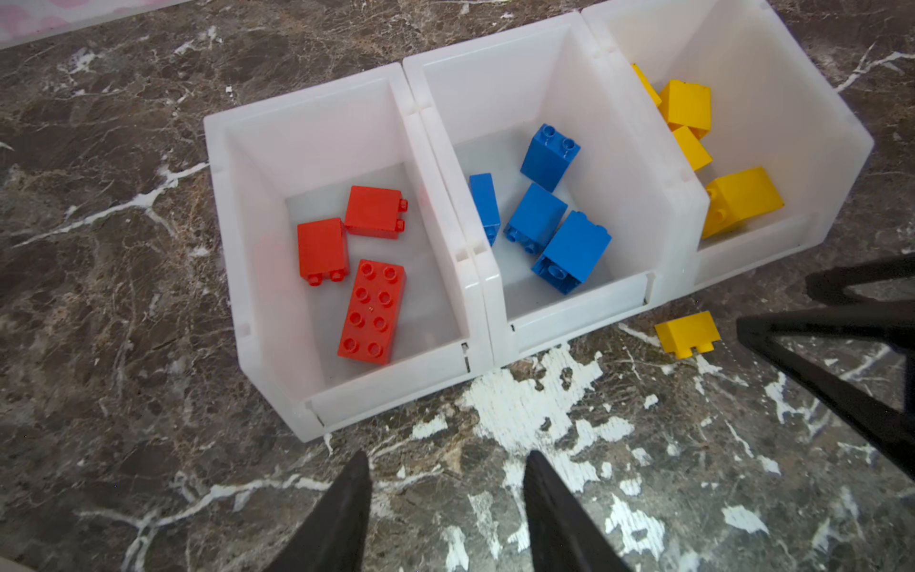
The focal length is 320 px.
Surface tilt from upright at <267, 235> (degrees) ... 1
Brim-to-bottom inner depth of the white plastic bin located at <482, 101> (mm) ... 77
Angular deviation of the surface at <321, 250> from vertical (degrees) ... 89
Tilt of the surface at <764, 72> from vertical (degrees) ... 2
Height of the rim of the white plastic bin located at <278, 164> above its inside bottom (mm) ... 77
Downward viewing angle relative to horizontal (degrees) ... 74
